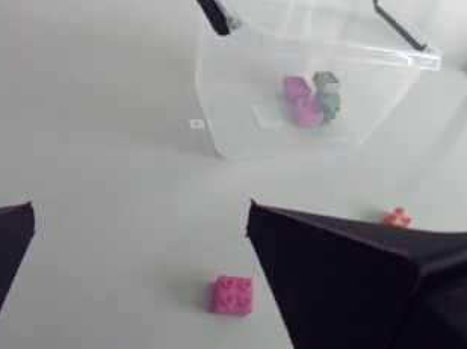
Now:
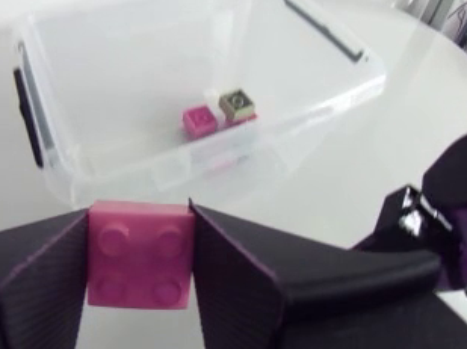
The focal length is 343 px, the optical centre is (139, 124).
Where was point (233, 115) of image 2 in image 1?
[323, 87]
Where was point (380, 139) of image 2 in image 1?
[430, 144]
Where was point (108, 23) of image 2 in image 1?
out of view
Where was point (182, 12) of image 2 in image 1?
out of view
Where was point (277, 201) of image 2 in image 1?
[350, 158]
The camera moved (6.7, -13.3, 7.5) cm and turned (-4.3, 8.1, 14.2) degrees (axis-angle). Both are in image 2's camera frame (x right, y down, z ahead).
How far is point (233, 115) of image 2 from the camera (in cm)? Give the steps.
Same point in image 1: (323, 87)
Lens distortion: too large to triangulate
Depth ≈ 38.1 cm
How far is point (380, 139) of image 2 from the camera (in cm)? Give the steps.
Same point in image 1: (430, 144)
Lens distortion: too large to triangulate
Depth ≈ 40.4 cm
